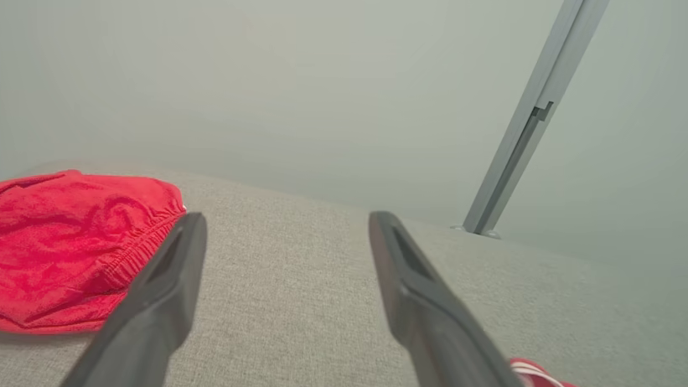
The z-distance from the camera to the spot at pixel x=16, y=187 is 25 centimeters.
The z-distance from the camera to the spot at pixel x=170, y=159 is 76 centimeters.
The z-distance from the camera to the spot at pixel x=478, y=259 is 45 centimeters.
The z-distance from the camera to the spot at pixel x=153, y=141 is 74 centimeters.
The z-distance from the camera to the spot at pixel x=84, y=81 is 68 centimeters.
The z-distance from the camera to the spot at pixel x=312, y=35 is 67 centimeters.
